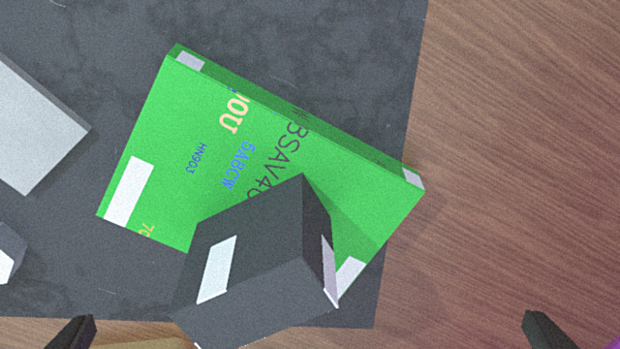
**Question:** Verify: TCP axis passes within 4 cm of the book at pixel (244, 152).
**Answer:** no

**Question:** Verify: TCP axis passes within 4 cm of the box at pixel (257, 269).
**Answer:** no

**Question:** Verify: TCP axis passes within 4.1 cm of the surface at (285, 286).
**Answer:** no

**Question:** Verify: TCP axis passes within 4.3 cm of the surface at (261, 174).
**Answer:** no

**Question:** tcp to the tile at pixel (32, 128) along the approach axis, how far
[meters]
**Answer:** 0.195 m

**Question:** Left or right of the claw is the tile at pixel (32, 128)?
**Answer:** left

